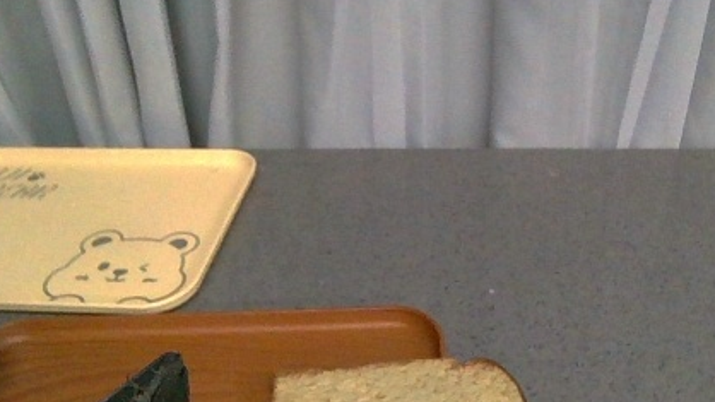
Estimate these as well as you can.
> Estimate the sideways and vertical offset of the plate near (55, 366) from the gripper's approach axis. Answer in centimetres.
left by 23.9, then down by 22.8
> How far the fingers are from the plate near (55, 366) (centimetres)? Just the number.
41.6
